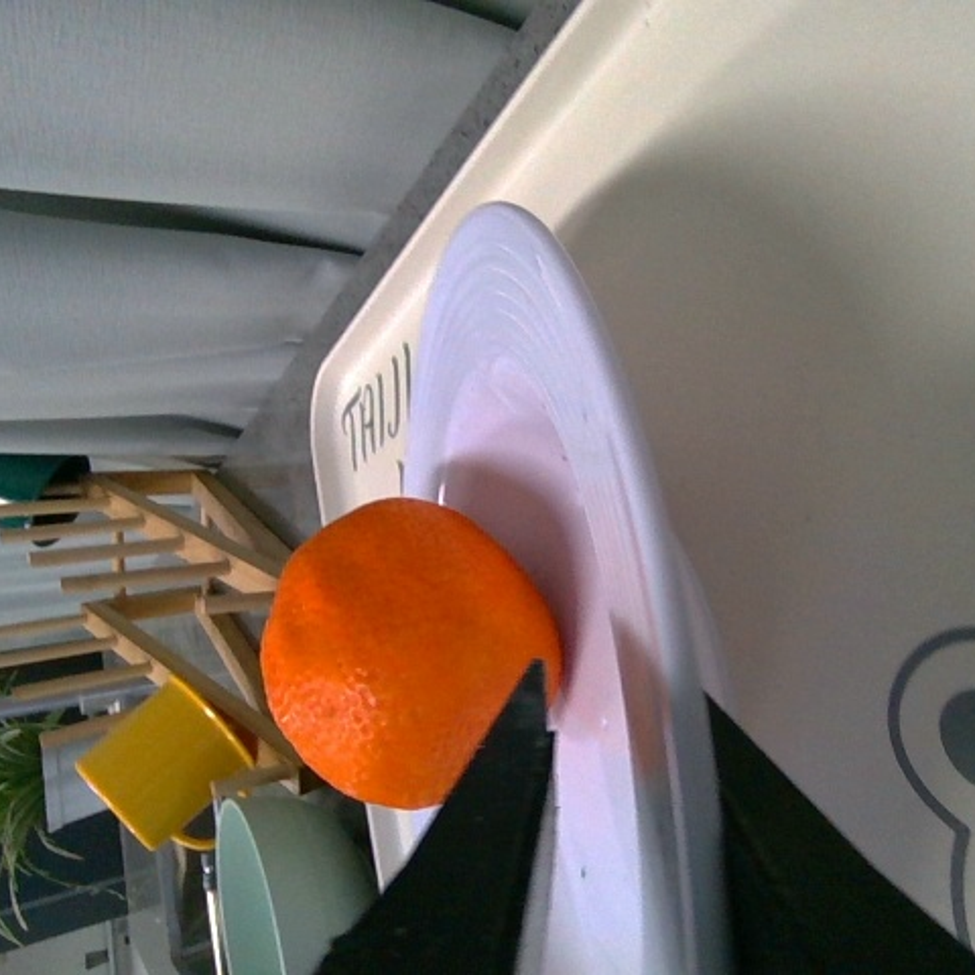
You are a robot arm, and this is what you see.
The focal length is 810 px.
Prompt: What lateral offset do the fingertips have to make up to be aligned with the grey cloth seen at column 49, row 319 (centimetres)?
Response: 19.8 cm to the left

Prompt: fingertips to the grey cloth seen at column 49, row 319, forward component along the gripper's pointing direction only (centimetres)?
Response: 24.1 cm

Prompt: Figure out whether the orange lies left or right of the hand.
Response: left

